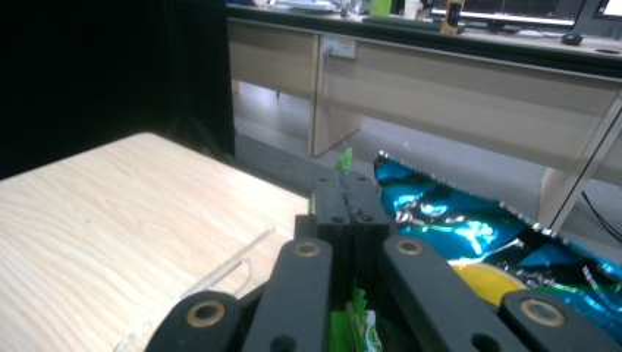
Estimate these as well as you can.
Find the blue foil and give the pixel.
<470, 220>
